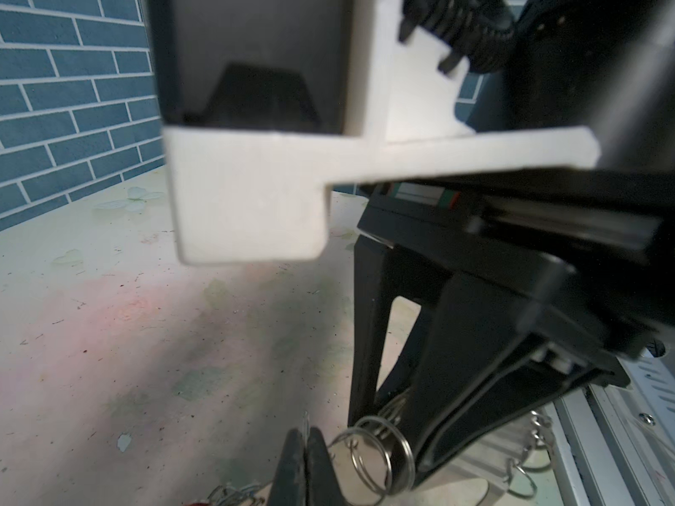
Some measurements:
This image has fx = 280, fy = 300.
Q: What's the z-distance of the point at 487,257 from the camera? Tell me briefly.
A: Roughly 7.1 cm from the viewpoint.
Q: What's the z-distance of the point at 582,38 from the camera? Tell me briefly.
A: Roughly 7.2 cm from the viewpoint.
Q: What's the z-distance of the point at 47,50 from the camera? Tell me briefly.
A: Roughly 43.1 cm from the viewpoint.
